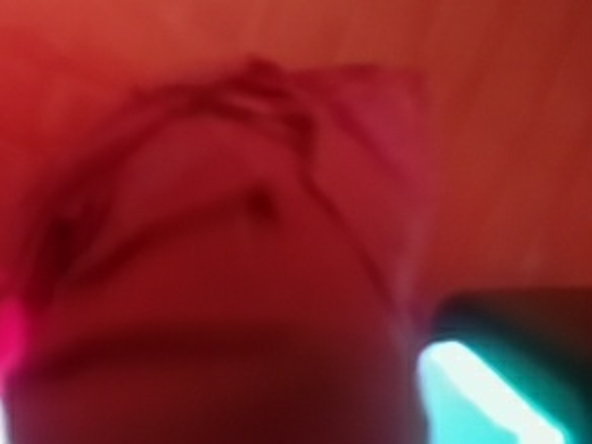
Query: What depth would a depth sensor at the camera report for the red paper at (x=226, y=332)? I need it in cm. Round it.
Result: 7 centimeters
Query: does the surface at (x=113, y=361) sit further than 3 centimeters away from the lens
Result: Yes
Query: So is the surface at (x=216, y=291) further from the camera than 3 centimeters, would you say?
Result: Yes
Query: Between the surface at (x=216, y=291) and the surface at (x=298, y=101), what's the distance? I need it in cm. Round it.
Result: 2 centimeters
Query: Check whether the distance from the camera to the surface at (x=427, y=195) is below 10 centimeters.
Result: Yes
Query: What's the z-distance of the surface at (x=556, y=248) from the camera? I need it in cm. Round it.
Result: 8 centimeters
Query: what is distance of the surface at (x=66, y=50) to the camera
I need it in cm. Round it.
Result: 6 centimeters
